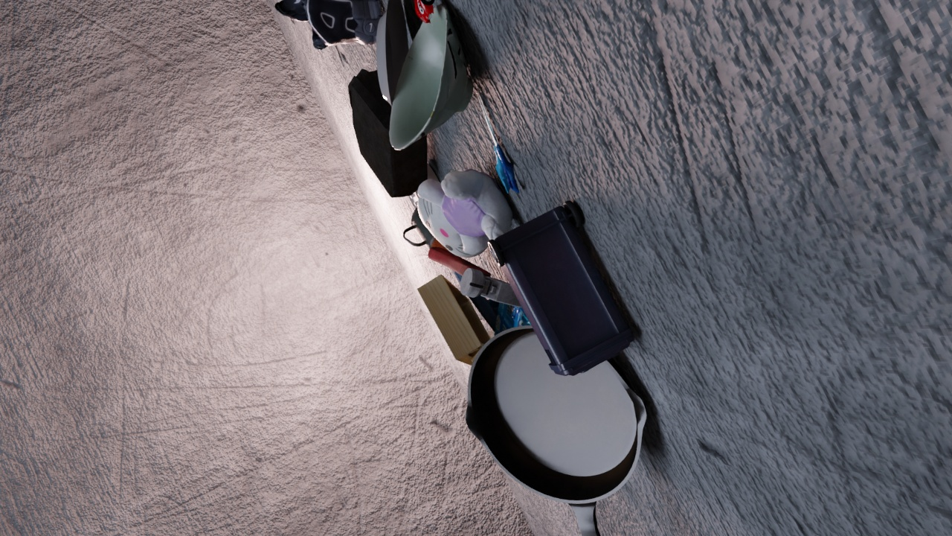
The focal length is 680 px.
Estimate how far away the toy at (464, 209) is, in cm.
97.1
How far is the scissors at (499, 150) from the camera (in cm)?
81.5
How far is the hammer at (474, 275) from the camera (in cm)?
102.7
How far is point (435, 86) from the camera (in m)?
0.77
